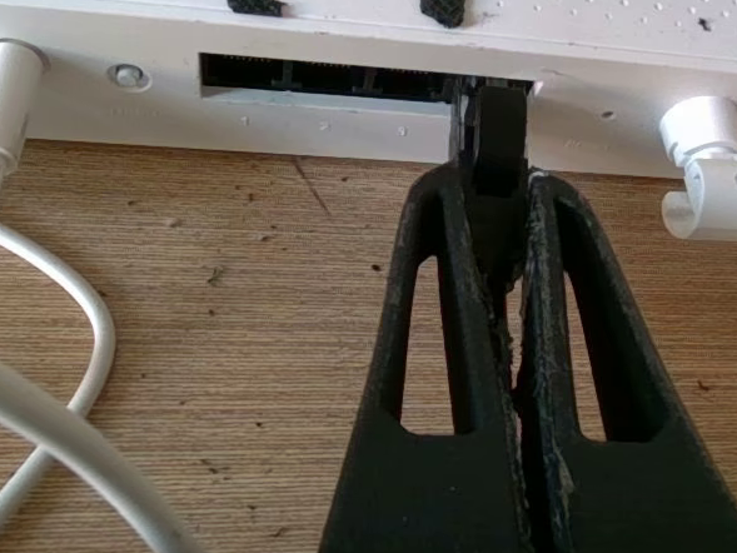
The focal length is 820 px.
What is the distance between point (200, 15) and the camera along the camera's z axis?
0.403ft

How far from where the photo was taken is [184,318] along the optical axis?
0.445ft

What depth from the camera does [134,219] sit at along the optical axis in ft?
0.470

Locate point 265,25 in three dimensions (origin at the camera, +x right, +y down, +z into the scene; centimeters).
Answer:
(-1.6, -3.8, 12.4)

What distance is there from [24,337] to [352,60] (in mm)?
68

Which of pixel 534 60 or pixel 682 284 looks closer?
pixel 534 60

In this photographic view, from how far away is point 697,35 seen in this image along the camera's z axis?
134mm

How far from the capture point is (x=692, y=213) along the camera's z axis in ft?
0.448

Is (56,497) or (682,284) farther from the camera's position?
(682,284)

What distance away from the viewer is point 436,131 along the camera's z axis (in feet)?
0.482

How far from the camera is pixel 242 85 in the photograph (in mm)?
141

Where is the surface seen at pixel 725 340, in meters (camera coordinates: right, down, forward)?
(0.066, 0.012, 0.147)

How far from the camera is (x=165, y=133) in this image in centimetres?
14.7

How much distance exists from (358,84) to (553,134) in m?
0.038

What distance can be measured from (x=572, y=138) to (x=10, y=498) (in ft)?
0.359

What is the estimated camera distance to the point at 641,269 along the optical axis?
0.500 feet

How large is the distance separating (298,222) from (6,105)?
0.050 m

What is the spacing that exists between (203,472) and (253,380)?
0.016 metres

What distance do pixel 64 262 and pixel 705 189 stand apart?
0.108m

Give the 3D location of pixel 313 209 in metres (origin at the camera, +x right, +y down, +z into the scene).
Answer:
(-0.010, -0.012, 0.148)
